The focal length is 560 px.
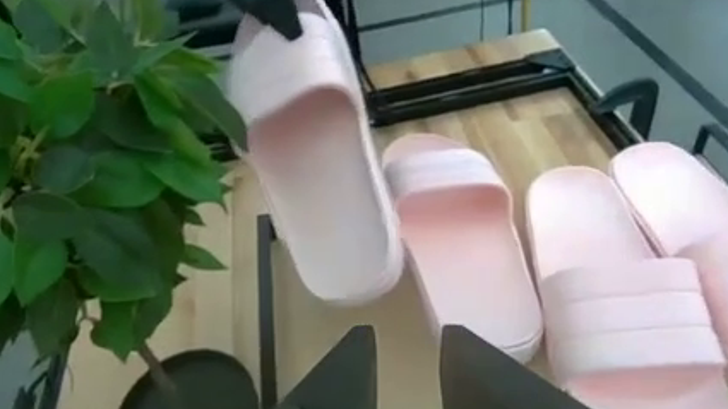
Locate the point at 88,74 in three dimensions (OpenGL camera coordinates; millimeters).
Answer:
(-106, 50, -216)

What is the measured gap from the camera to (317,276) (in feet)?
1.175

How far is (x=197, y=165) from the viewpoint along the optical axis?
9.88 inches

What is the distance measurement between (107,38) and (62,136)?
0.057m

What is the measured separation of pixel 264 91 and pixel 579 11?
2.911 metres

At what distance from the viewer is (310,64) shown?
0.363m

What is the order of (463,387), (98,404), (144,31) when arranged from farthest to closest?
1. (98,404)
2. (144,31)
3. (463,387)

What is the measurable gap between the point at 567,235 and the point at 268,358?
24.2 cm

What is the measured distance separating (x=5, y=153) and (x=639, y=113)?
2.641ft

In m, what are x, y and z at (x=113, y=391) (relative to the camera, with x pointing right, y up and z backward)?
(-0.271, -0.202, -0.586)

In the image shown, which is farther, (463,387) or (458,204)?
(458,204)

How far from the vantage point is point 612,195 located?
444 millimetres

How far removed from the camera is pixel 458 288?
1.334ft

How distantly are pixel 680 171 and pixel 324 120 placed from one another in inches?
11.76

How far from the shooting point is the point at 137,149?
237 millimetres

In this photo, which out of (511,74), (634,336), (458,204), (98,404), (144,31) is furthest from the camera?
(511,74)

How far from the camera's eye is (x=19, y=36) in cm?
25.1

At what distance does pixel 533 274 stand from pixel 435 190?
0.098 meters

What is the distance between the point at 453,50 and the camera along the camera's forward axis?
0.999m

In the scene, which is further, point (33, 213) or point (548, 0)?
point (548, 0)

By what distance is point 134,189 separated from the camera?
234 millimetres

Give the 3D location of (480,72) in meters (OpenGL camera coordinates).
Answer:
(0.189, 0.212, -0.921)
